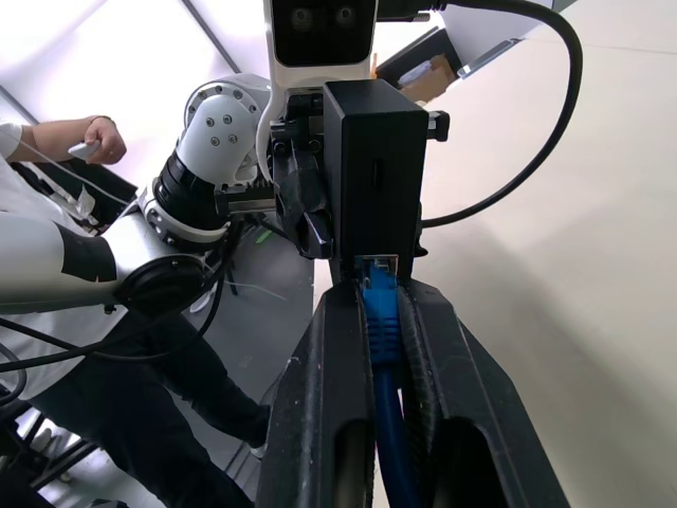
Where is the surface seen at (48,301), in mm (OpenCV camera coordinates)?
(-193, 32, 279)

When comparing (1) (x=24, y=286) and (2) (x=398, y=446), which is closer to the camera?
(2) (x=398, y=446)

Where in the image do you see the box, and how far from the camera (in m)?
[374,191], 0.095 m

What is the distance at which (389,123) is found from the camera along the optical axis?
83 mm

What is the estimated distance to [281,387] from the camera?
6.9cm

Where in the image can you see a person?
(62, 149)

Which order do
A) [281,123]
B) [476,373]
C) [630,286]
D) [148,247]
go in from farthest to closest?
[148,247]
[630,286]
[281,123]
[476,373]

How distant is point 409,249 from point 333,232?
0.019 meters

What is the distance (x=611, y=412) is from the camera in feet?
0.631

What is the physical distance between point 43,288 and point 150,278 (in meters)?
0.065

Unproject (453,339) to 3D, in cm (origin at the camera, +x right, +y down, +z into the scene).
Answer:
(2.0, 1.4, 7.0)

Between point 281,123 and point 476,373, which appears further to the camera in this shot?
point 281,123

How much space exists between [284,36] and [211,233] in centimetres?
18.2

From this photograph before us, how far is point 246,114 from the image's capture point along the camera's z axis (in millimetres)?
249

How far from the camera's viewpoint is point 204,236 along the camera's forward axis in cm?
30.7

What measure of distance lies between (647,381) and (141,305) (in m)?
0.318

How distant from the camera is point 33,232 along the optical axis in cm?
26.7

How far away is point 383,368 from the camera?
0.074 meters

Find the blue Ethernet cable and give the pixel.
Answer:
[381,328]

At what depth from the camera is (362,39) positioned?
15.8 cm
